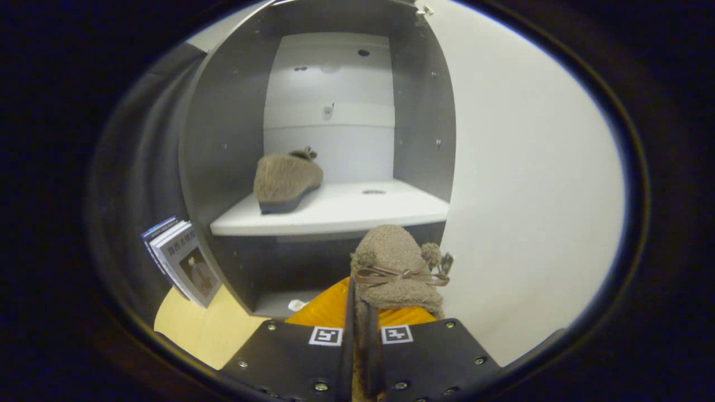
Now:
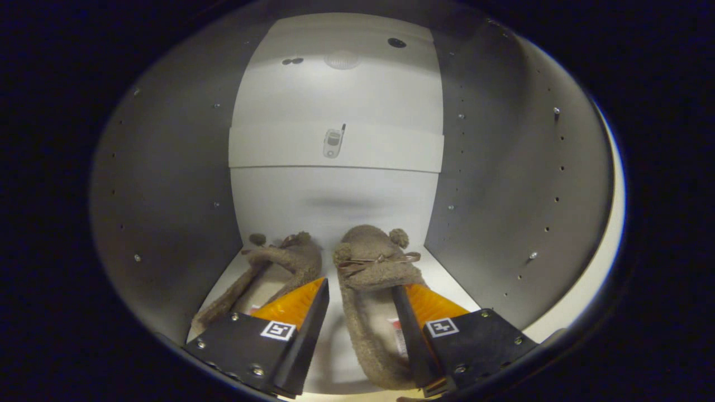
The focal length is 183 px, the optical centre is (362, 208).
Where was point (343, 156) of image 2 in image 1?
[333, 119]
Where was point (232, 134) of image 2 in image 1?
[266, 110]
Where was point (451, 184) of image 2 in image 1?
[400, 131]
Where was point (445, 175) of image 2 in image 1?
[397, 127]
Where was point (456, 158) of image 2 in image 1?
[401, 116]
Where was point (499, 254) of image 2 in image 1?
[428, 153]
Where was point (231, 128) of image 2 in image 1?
[265, 107]
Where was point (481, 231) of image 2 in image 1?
[417, 147]
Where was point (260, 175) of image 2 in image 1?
[284, 132]
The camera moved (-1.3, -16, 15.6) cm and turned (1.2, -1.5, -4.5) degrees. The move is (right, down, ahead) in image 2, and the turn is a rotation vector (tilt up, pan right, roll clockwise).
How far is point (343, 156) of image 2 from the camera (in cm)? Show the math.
Match in image 1: (333, 119)
Lens distortion: too large to triangulate
Depth ≈ 24.7 cm
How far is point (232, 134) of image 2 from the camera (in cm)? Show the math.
Match in image 1: (266, 110)
Lens distortion: too large to triangulate
Depth ≈ 19.9 cm
